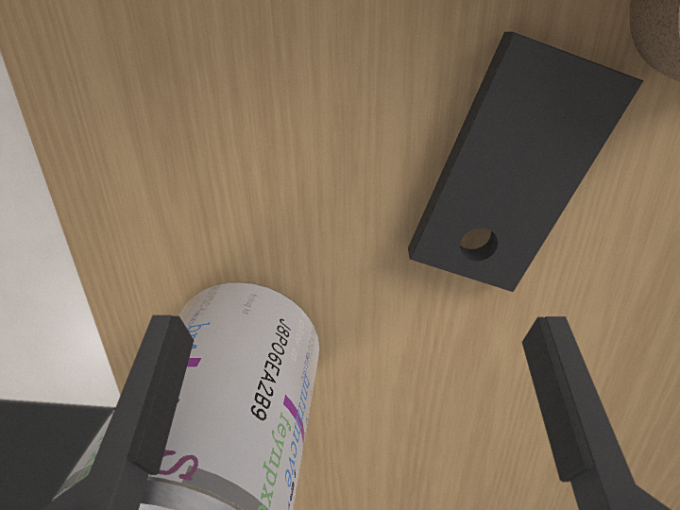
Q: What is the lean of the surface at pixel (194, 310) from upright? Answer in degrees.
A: 0
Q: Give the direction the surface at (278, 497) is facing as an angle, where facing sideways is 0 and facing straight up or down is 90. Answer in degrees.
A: 0
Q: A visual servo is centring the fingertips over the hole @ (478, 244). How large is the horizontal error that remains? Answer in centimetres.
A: 5.0
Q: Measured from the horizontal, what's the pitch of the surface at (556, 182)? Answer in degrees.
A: 0
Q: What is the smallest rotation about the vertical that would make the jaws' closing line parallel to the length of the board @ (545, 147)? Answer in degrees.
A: 71
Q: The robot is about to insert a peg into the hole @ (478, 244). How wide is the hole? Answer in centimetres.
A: 1.6
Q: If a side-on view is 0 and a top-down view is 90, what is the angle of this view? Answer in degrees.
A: 62
